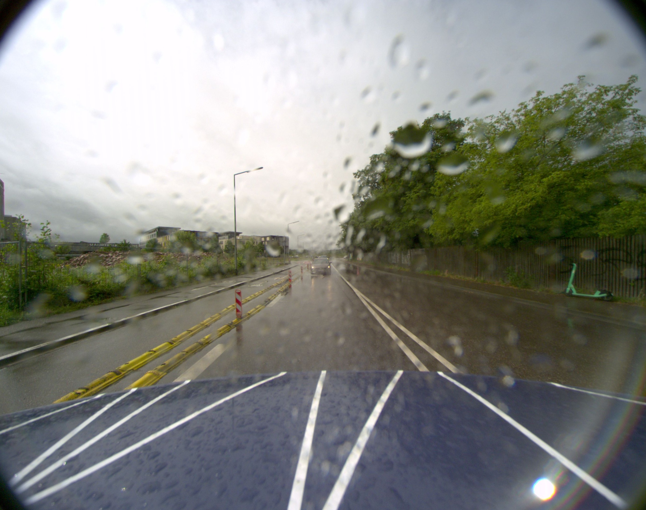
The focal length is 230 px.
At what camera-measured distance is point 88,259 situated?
24.5 metres

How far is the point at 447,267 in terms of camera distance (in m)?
15.6

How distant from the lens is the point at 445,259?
15819 mm

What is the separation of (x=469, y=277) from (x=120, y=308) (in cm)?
1655

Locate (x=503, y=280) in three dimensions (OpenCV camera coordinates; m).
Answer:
(8.77, 1.13, 11.12)

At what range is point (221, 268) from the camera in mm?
16946

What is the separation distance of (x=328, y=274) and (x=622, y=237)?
54.8ft

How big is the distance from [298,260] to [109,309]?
68645 millimetres

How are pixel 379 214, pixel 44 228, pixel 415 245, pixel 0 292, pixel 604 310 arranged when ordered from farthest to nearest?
pixel 415 245 → pixel 379 214 → pixel 44 228 → pixel 604 310 → pixel 0 292

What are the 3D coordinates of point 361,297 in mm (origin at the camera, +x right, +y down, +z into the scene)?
(1486, 1601, 9049)

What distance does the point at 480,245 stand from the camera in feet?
39.6

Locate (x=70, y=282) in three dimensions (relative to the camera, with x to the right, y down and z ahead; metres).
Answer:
(-8.83, 0.87, 7.89)

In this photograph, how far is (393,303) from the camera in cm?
805

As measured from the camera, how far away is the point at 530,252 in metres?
9.82

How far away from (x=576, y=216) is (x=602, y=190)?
7.74ft

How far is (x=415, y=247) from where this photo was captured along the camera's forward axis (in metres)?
23.5

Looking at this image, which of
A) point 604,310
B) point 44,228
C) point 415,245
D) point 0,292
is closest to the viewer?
point 0,292

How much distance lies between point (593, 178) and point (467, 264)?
689 centimetres

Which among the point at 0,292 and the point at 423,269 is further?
the point at 423,269

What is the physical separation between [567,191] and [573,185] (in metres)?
0.26

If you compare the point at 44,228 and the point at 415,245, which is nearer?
the point at 44,228

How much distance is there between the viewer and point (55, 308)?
6.71 metres

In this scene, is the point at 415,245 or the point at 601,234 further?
the point at 415,245
